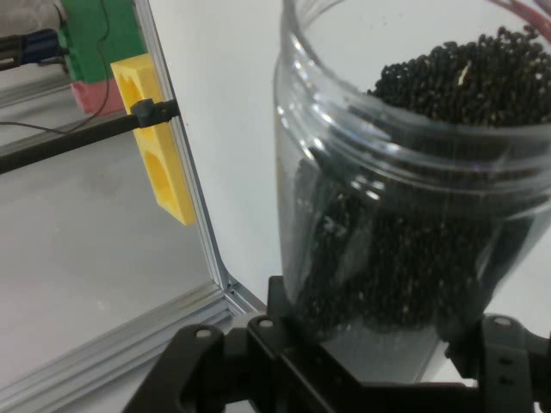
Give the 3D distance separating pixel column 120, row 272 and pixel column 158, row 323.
I get 0.31 m.
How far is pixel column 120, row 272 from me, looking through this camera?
I'd say 1.20 m.
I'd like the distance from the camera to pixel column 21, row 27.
About 1.78 m.
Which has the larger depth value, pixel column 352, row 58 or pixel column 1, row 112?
Looks like pixel column 1, row 112.
